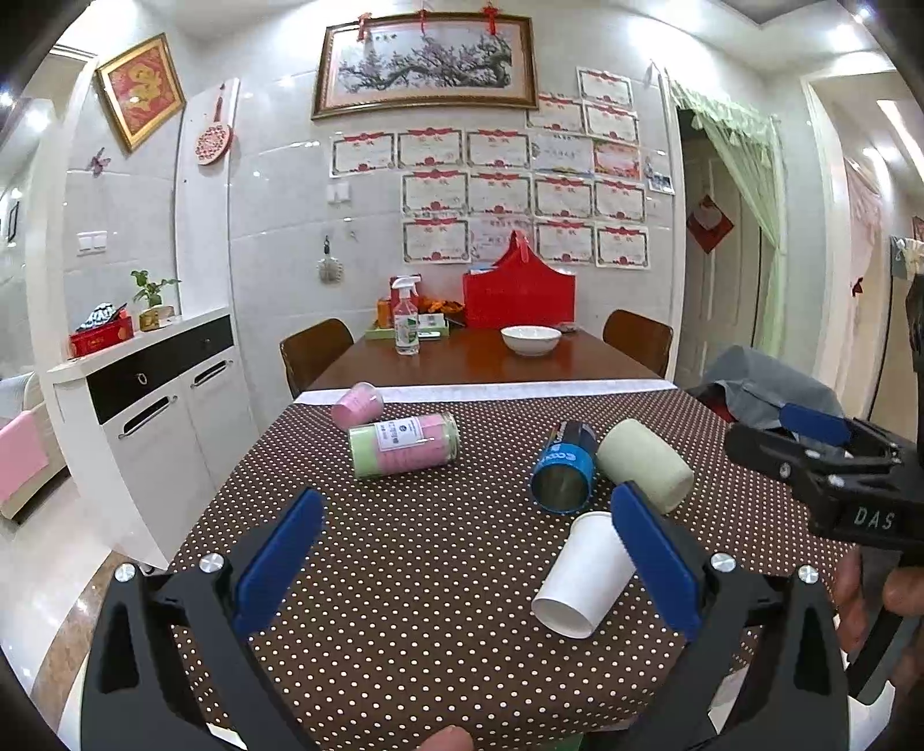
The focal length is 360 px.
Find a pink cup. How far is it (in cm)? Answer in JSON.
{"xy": [361, 405], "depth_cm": 54.5}
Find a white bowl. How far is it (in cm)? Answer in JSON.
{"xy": [527, 340], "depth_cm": 91.0}
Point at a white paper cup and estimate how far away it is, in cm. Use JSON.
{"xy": [592, 569], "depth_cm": 22.3}
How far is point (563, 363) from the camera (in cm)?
88.6
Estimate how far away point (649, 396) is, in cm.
66.0
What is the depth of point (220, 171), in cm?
112.4
